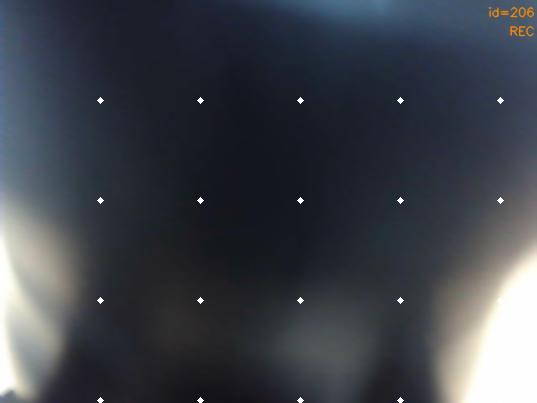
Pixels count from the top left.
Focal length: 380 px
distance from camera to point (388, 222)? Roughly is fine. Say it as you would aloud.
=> twenty-five centimetres
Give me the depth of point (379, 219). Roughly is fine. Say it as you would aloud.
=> twenty-five centimetres
